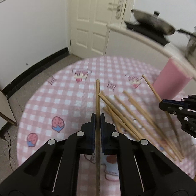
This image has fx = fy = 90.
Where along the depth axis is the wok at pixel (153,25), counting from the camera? Its depth is about 34.4 centimeters.
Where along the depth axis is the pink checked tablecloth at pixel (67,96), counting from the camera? Its depth is about 20.1 centimeters.
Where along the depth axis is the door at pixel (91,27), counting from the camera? Its depth is about 95.5 centimeters.
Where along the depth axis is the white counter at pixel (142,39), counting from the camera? Its depth is about 35.6 centimeters.
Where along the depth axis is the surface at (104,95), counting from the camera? Its depth is about 21.3 centimeters.
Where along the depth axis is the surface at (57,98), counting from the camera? Its depth is about 19.4 centimeters.
